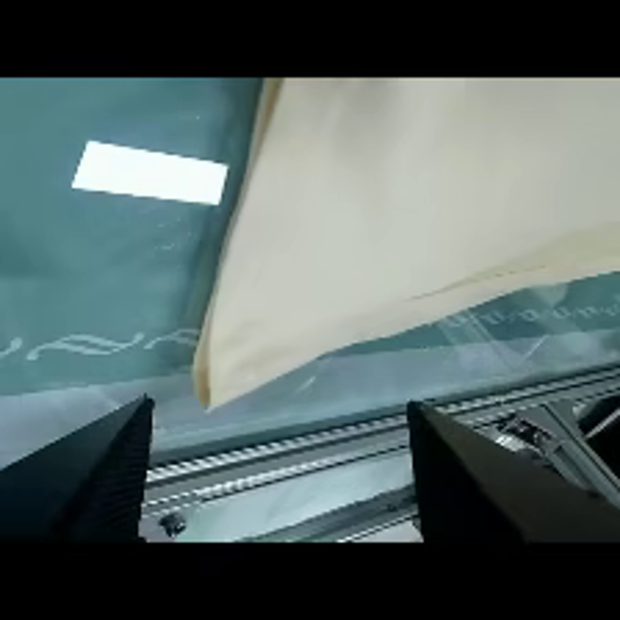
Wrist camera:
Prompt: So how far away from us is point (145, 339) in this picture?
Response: about 21.1 cm

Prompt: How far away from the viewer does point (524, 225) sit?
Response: about 28.6 cm

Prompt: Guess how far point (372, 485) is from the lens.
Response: about 46.7 cm

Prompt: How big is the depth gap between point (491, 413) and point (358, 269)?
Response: about 20.6 cm

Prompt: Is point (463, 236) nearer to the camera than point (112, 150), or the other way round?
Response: point (112, 150)

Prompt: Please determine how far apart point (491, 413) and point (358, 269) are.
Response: about 24.8 cm

